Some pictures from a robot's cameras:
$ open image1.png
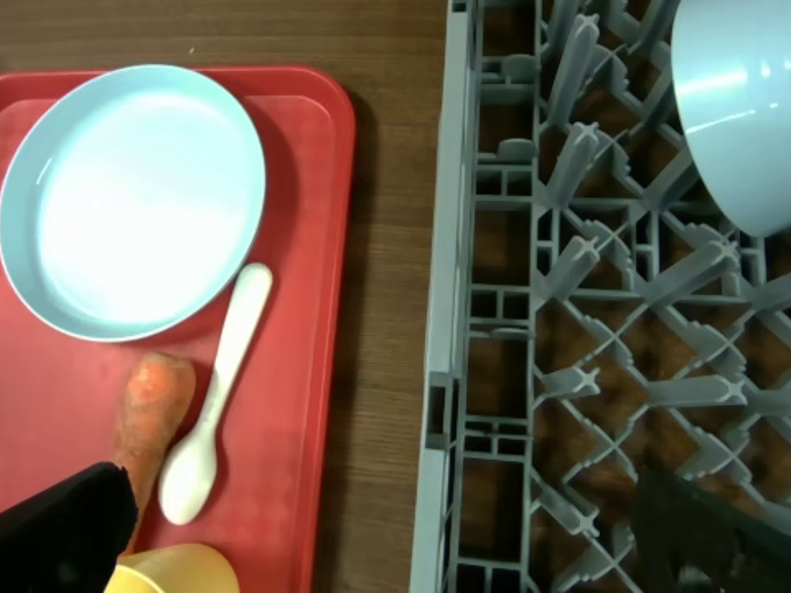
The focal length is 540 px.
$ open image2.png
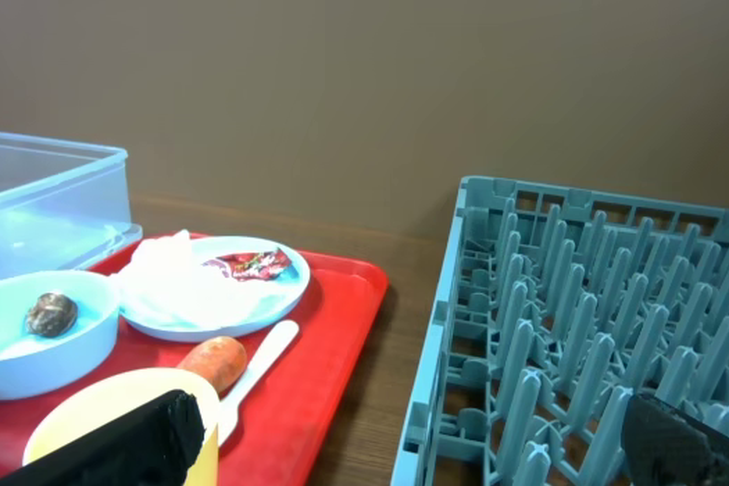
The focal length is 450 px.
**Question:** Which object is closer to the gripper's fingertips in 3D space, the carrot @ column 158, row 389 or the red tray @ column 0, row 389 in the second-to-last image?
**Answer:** The carrot.

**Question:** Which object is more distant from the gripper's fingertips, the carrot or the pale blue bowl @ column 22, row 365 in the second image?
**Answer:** The pale blue bowl.

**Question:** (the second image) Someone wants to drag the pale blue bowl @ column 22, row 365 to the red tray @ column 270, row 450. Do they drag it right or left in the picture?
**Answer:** Right.

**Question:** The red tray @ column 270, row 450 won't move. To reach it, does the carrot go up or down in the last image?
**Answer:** Down.

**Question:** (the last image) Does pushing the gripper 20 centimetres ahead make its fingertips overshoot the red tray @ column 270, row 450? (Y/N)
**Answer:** Y.

